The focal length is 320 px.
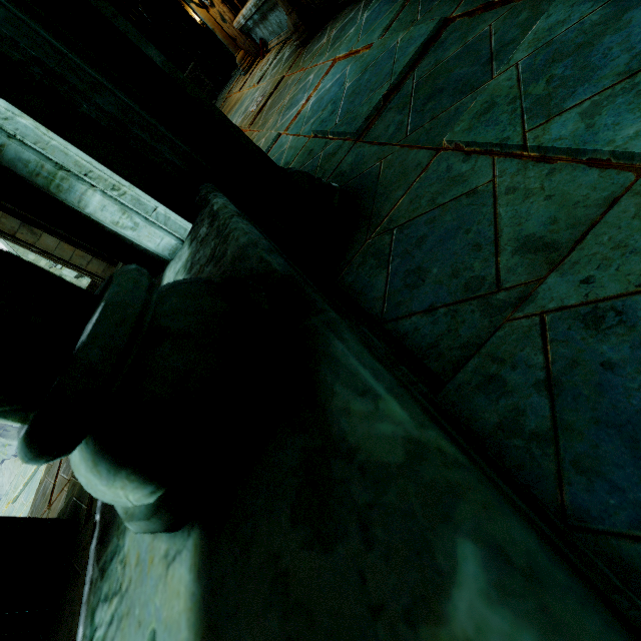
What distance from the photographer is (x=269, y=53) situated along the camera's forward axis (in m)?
6.93

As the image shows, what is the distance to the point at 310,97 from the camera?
373cm

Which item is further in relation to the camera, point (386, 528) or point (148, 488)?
point (148, 488)

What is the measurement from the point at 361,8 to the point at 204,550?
5294mm

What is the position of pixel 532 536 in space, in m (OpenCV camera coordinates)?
(0.16, 0.16, 0.24)

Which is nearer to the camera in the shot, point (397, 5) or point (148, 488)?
point (148, 488)

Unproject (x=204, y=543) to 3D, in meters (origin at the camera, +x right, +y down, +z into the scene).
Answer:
(-0.15, 0.28, 0.40)

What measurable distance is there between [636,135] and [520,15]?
133 centimetres

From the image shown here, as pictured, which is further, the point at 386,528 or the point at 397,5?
the point at 397,5

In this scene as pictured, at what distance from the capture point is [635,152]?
984 mm

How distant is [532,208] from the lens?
1177 mm

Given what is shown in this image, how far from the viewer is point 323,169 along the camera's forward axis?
2.58 meters

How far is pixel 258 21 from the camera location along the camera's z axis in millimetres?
6750

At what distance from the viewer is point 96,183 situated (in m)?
1.04

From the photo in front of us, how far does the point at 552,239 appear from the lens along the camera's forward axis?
42.4 inches

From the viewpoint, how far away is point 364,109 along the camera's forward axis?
2438 millimetres

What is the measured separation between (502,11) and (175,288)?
8.52ft

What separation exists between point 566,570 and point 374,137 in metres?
2.55

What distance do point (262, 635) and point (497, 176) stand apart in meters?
1.60

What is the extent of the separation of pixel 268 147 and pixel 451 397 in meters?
3.78

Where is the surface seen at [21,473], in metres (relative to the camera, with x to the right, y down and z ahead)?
(-5.52, 2.82, 5.92)

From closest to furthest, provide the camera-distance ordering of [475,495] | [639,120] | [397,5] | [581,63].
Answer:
[475,495]
[639,120]
[581,63]
[397,5]

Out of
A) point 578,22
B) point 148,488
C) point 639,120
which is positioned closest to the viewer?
point 148,488
